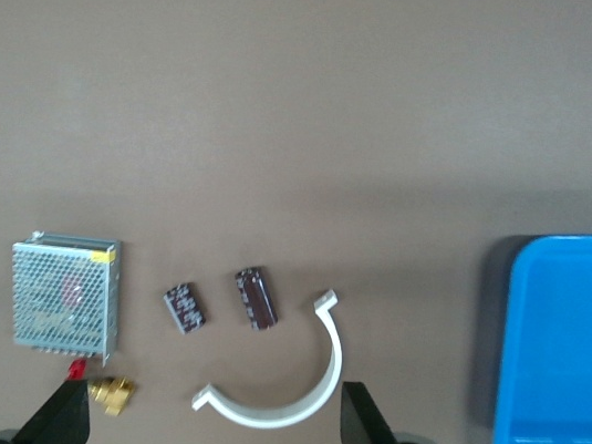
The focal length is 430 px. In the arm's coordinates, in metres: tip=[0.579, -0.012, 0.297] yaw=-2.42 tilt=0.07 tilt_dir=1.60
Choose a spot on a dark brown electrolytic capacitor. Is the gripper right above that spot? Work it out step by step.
Dark brown electrolytic capacitor: pixel (251, 285)
Spot straight below the gripper: (244, 260)
Gap right in the picture: about 0.008 m
Gap up in the picture: about -0.022 m
Picture right, in the arm's axes = (cos(yaw), sin(yaw)) = (cos(-2.42), sin(-2.42)) = (-0.751, -0.661)
Picture up, in the arm's axes = (-sin(yaw), cos(yaw)) = (0.661, -0.751)
Move = gap right * picture right + gap up * picture up = 0.008 * (-0.751, -0.661) + (-0.022) * (0.661, -0.751) = (-0.021, 0.011) m
Goal = tip + move = (0.579, -0.012) + (-0.021, 0.011) = (0.558, -0.001) m
Distance to move = sqrt((-0.021)^2 + 0.011^2) = 0.024 m
Lined up (within 0.02 m)? 0.024 >= 0.02, so no
